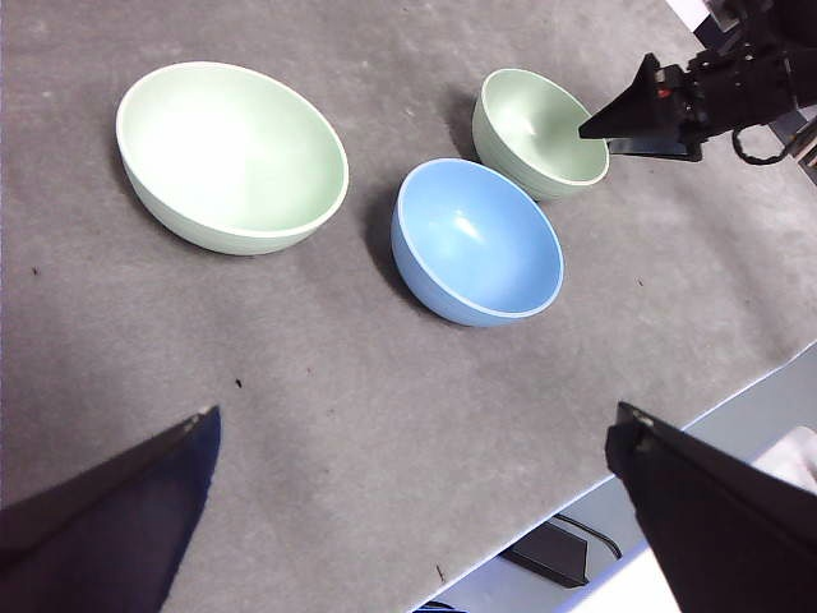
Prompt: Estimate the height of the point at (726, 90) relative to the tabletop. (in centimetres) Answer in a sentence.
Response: It's 16.7 centimeters up.

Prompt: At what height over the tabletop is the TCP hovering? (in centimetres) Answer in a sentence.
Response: The tips are 21.1 centimeters up.

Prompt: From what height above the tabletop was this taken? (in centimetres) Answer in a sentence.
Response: It's 32.4 centimeters up.

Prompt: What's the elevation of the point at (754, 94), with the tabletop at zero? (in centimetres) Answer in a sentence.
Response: It's 17.9 centimeters up.

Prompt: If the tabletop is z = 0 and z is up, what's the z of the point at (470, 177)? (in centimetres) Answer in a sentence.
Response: It's 4.3 centimeters up.

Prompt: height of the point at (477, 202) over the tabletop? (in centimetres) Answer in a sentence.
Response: Its height is 2.8 centimeters.

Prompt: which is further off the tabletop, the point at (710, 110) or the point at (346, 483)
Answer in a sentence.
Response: It's the point at (710, 110).

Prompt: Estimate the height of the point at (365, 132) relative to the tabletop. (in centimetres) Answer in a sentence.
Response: Its height is 0.0 centimeters.

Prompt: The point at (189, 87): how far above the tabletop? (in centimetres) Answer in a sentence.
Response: It's 4.8 centimeters up.

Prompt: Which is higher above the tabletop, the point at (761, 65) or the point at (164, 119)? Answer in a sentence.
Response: The point at (761, 65) is higher.

